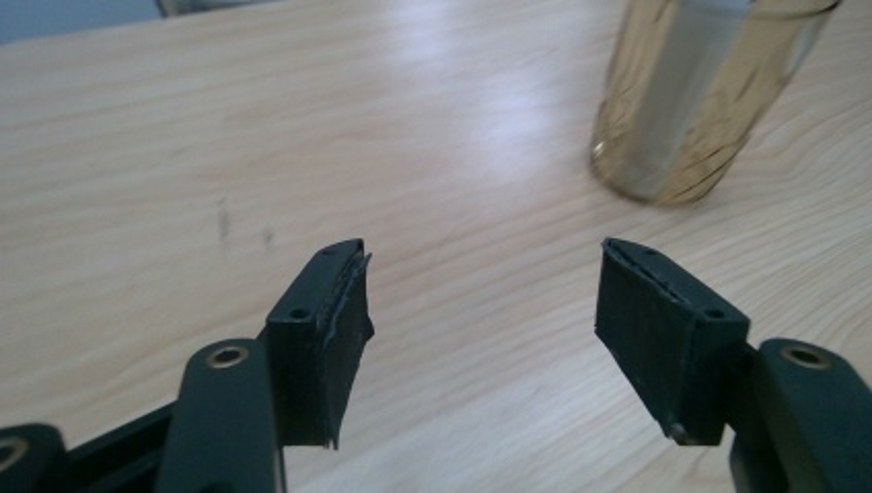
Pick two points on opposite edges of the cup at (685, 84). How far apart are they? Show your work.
Physical size ~ 6.8 cm
Edges: (612, 64), (766, 108)
Size in pixels = sqrt((766 - 612)**2 + (108 - 64)**2) = 160 px
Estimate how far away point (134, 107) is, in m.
0.300
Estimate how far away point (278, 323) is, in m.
0.070
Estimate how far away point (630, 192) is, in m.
0.237
